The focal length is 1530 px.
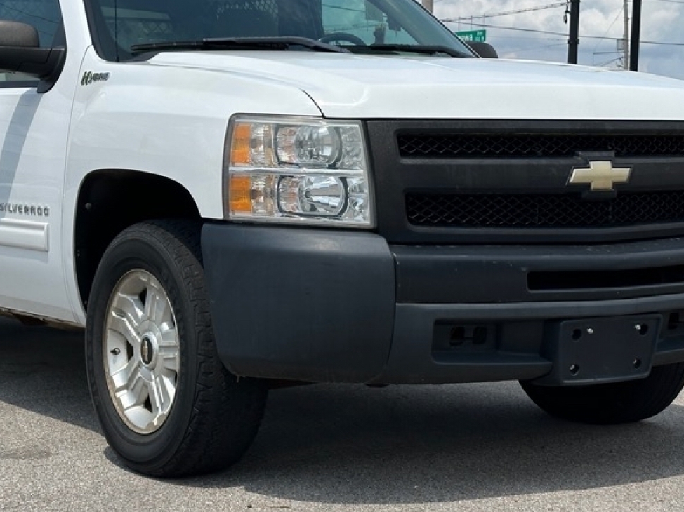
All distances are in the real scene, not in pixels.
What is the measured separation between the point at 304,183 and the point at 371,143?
0.77 feet

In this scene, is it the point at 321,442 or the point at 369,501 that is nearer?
the point at 369,501

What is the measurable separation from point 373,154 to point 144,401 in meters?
1.27

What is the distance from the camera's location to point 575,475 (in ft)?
17.2

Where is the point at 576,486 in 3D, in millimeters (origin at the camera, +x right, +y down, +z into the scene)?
(762, 751, 5064)

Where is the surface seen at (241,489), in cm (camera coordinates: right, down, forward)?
(-33, 75, 494)

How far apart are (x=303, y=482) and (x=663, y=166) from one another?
1.59 meters

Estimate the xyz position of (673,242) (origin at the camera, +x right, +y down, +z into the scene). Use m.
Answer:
(1.11, -0.05, 5.19)

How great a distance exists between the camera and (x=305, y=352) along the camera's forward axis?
460 cm

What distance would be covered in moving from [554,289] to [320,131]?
2.95ft

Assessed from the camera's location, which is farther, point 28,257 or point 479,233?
point 28,257

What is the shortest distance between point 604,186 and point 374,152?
82cm

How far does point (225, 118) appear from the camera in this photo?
474 centimetres

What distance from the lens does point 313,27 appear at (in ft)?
20.0

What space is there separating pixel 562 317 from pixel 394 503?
2.56ft

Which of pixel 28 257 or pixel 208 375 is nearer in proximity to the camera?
pixel 208 375

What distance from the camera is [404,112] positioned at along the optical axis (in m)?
4.66

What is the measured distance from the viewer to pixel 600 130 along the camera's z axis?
16.3 feet

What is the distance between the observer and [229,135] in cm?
471

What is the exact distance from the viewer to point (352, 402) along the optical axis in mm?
6602

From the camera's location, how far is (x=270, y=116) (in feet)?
15.3
